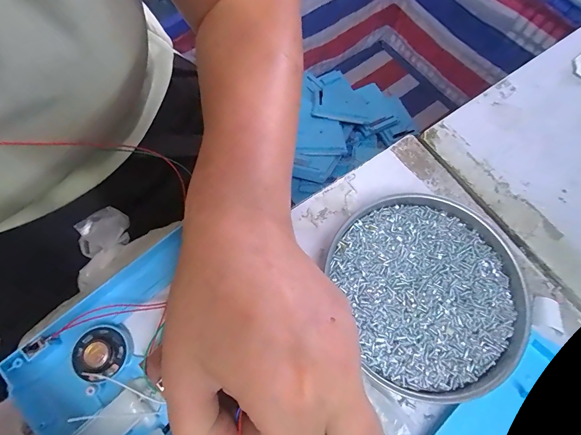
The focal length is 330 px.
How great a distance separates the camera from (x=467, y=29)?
0.906 m

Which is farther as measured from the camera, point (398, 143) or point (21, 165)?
point (398, 143)

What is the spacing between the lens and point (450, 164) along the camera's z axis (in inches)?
11.00

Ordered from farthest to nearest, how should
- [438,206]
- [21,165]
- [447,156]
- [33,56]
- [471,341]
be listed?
[447,156]
[438,206]
[471,341]
[21,165]
[33,56]

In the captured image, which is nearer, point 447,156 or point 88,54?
point 88,54

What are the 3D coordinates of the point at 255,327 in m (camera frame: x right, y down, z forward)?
(-0.014, 0.043, 0.128)

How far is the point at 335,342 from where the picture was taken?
5.38 inches

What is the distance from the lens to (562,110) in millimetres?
302

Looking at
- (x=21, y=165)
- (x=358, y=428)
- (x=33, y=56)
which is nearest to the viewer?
(x=358, y=428)

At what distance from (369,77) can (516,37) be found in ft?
1.466

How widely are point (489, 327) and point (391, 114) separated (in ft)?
2.914

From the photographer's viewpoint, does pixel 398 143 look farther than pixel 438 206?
Yes

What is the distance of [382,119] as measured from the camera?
3.313ft

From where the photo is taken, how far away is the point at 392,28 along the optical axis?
3.700 ft

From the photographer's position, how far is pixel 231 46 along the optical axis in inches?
8.26

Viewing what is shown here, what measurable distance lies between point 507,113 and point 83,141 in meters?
0.344

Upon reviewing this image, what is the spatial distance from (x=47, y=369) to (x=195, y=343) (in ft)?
0.380

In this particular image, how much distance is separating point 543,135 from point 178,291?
0.328 meters

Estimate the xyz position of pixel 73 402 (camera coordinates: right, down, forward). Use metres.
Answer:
(-0.121, 0.103, 0.184)

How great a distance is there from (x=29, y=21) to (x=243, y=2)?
0.400ft

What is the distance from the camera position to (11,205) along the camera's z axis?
0.209 m

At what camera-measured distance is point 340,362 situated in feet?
0.439

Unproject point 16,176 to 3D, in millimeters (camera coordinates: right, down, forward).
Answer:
(-162, -25, 195)
